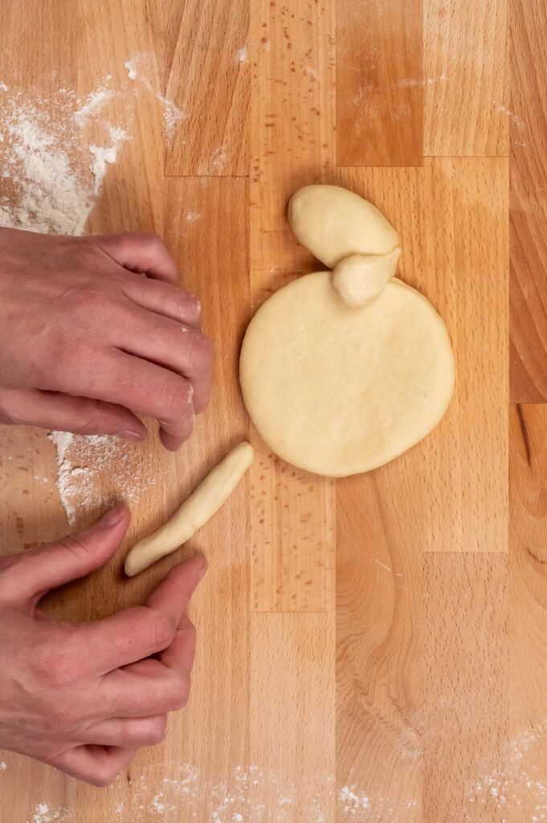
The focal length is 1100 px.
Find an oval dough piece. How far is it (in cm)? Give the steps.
Position in the image: (345, 375)
Opposite edges: (240, 378), (452, 370)
Span in the image = sqrt((452 - 240)**2 + (378 - 370)**2) = 212 px
Real span ~ 10.0 cm
Depth = focal length * real span / span in the image = 1100 * 10.0 / 212 = 51.9 cm
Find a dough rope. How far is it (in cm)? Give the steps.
Position in the image: (192, 511)
Opposite edges: (128, 575), (252, 448)
Span in the image = sqrt((252 - 128)**2 + (575 - 448)**2) = 177 px
Real span ~ 8.4 cm
Depth = focal length * real span / span in the image = 1100 * 8.4 / 177 = 52.2 cm
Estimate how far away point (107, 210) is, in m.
0.529
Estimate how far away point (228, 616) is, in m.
0.530
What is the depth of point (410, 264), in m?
0.523
